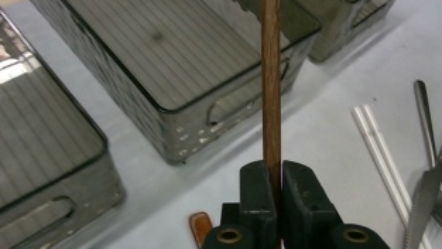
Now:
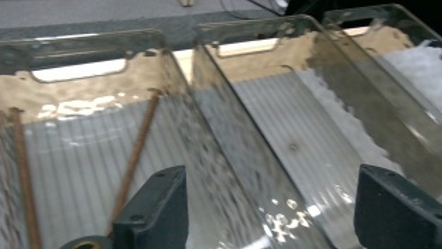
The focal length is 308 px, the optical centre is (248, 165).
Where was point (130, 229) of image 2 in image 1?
on the gripper
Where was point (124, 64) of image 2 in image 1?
out of view
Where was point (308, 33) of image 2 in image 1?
out of view
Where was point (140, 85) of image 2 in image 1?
out of view
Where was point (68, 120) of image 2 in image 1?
out of view
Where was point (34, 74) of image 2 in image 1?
out of view
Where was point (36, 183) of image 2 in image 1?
out of view
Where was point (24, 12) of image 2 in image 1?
out of view
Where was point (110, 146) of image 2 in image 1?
out of view
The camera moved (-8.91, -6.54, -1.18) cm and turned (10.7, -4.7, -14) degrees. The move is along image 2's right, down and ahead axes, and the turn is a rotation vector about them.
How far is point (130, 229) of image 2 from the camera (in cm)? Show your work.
Same point in image 1: it moves with the camera, so can't triangulate
Depth ≈ 6.7 cm
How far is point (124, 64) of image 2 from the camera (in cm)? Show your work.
Same point in image 1: out of view, so can't triangulate
Depth ≈ 30.9 cm
